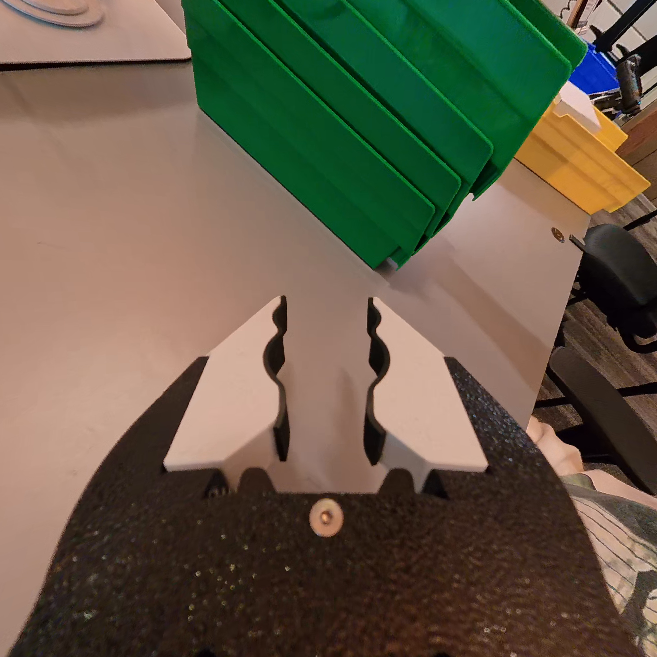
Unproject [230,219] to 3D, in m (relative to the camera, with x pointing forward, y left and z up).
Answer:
(0.265, 0.094, 0.105)

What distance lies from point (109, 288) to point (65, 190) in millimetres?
92

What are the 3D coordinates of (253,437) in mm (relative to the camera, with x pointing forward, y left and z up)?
(68, 19, -27)

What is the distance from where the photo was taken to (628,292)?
104.0 centimetres

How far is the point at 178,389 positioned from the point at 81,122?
1.018 ft

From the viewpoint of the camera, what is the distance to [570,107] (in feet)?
1.710

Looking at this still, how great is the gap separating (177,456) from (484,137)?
8.89 inches

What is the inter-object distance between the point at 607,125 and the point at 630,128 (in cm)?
336.3

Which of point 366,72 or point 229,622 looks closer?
point 229,622

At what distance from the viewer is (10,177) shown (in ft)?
0.671

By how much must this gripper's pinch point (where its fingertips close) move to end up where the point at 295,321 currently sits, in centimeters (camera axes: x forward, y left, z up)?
(9.7, 3.0, -0.8)

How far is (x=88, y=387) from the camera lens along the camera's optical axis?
0.577 ft

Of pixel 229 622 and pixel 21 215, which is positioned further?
pixel 21 215

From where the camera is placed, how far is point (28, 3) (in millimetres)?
257

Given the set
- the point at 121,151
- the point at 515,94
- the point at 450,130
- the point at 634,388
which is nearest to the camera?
the point at 515,94

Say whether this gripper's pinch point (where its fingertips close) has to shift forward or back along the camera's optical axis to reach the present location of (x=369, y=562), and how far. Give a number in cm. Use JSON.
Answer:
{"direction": "back", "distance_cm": 10.8}

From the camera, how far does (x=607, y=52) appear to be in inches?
74.46

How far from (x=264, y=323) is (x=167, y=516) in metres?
0.070

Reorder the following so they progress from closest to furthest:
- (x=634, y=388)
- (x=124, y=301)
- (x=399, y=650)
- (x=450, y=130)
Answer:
(x=399, y=650)
(x=450, y=130)
(x=124, y=301)
(x=634, y=388)

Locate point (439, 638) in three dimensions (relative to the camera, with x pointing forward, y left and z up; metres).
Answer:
(0.038, -0.015, -0.043)

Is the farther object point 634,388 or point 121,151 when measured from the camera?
point 634,388

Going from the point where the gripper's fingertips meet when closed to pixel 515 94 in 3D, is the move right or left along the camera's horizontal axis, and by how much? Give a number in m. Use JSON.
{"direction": "right", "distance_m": 0.104}

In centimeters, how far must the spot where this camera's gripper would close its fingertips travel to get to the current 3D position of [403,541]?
11.8

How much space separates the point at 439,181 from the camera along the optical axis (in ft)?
0.671

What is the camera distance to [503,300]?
14.99 inches

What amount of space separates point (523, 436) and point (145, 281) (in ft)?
0.813

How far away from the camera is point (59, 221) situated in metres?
0.206
